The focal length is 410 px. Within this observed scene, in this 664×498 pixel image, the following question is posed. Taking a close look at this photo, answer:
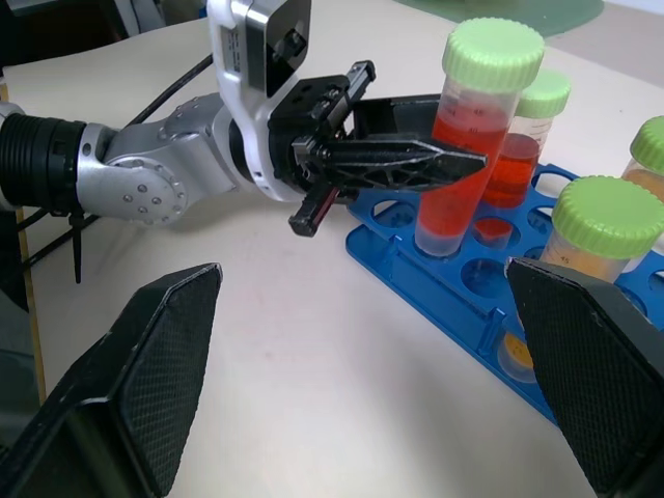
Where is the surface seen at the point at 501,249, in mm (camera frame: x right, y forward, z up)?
(100, 234, -1)

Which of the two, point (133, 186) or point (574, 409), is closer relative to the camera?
point (574, 409)

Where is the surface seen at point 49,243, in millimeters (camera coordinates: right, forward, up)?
(-219, 324, 4)

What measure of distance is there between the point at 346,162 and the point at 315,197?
0.023m

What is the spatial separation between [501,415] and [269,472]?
0.126m

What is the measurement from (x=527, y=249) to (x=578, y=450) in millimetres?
174

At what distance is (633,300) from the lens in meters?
0.208

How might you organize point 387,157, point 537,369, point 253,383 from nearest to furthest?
1. point 537,369
2. point 387,157
3. point 253,383

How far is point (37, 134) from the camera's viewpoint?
0.232 meters

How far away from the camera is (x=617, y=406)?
6.4cm

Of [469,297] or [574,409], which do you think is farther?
[469,297]

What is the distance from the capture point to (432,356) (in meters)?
0.245

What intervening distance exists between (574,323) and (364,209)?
185mm

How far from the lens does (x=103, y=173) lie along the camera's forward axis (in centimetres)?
23.9

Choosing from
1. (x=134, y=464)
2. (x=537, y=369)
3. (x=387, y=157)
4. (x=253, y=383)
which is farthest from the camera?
(x=253, y=383)

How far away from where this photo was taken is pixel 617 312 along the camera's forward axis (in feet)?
0.225

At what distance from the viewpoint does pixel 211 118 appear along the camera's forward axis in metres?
0.231

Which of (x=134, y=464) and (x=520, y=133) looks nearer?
(x=134, y=464)

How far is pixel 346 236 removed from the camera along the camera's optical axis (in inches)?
12.36

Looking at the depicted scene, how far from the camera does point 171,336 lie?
7.2cm

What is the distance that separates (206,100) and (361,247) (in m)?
0.139

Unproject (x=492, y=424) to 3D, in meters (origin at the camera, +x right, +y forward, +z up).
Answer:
(0.088, 0.216, -0.094)

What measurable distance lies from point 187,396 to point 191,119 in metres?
0.198
